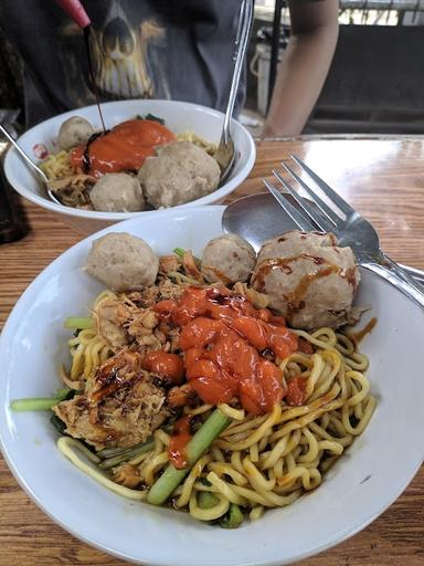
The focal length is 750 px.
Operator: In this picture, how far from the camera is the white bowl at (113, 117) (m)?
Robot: roughly 0.571 m
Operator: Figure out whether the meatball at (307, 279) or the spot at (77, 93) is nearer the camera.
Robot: the meatball at (307, 279)
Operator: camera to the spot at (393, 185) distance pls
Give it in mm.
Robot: roughly 533 mm
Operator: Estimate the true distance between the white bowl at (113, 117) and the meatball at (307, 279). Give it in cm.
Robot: roughly 27.3 cm
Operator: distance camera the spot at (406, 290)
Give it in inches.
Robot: roughly 14.4 in
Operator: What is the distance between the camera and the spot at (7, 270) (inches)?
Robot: roughly 18.2 in
